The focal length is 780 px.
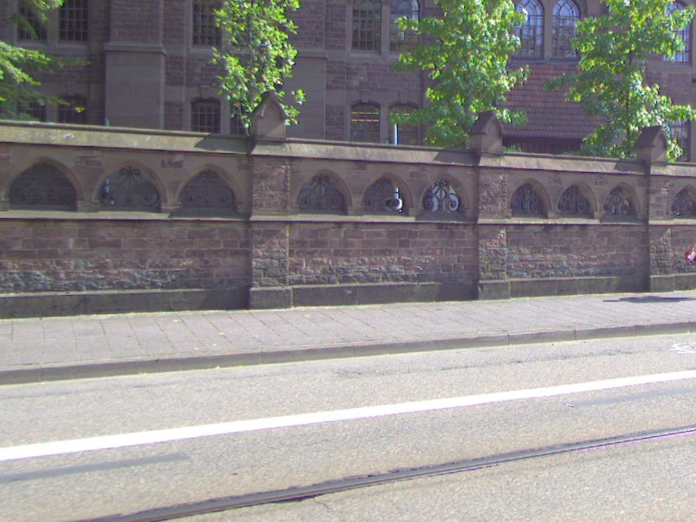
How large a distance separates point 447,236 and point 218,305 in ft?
11.7

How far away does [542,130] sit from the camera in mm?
23150

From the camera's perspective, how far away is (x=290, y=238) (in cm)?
1104

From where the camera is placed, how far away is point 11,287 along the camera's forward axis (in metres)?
9.82

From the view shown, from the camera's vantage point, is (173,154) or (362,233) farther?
(362,233)

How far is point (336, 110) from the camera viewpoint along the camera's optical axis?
80.5 feet

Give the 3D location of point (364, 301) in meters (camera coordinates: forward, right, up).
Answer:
(11.05, 0.26, -0.54)

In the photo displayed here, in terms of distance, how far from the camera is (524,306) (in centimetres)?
1077

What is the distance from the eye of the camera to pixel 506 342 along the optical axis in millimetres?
8787

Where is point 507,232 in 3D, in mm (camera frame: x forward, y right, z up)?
(12297, 2566, 434)

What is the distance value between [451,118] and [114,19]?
1421cm

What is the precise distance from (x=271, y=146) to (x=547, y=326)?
4339 mm

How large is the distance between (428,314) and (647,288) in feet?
16.1

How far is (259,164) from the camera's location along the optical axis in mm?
10755

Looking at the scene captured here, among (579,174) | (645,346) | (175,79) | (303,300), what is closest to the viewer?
(645,346)

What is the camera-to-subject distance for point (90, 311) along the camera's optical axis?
9.81m

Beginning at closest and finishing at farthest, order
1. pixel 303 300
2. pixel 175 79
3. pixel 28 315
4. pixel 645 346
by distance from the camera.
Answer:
pixel 645 346, pixel 28 315, pixel 303 300, pixel 175 79

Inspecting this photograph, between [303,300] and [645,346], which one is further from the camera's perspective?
[303,300]

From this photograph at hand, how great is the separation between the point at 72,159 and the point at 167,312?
2.12 metres

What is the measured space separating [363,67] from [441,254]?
45.8 ft

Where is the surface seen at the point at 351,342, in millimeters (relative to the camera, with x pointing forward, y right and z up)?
(8625, 56, -846)

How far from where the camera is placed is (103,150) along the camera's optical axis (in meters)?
10.1
